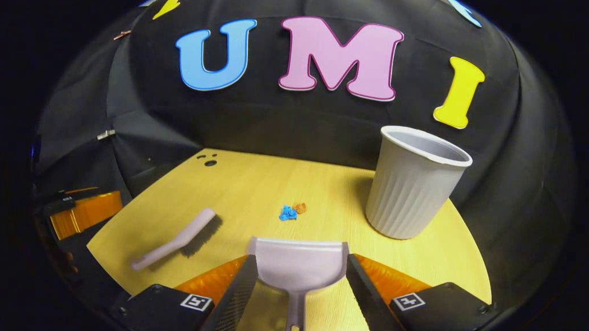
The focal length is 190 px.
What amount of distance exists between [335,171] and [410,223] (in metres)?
0.397

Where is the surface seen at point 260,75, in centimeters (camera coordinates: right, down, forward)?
(-12.6, -37.2, 58.2)

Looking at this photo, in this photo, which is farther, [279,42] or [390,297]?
[279,42]

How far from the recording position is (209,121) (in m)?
0.748

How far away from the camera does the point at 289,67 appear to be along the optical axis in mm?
544

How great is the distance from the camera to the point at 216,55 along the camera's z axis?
547mm

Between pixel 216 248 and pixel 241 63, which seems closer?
pixel 216 248

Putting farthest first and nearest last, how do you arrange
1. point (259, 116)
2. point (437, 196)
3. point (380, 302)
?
point (259, 116) → point (437, 196) → point (380, 302)

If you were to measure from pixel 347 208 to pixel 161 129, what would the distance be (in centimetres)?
95.9

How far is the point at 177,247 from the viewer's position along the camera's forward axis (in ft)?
0.924

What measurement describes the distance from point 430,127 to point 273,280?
2.347ft

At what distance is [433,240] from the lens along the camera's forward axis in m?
0.340

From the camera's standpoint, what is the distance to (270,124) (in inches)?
27.33

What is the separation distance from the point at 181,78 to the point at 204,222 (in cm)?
73.7

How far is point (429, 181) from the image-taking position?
0.873 feet

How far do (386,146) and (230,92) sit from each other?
604mm

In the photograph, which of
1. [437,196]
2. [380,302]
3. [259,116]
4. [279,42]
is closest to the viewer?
[380,302]

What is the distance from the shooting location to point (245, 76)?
0.594 metres

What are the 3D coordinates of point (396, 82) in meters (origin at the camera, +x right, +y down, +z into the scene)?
(0.328, -0.321, 0.478)

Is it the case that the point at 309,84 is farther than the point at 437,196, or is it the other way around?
the point at 309,84

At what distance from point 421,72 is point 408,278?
2.161 ft

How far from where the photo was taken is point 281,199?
528 millimetres

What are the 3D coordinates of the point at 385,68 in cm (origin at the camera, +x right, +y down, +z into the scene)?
(28.5, -36.2, 46.2)
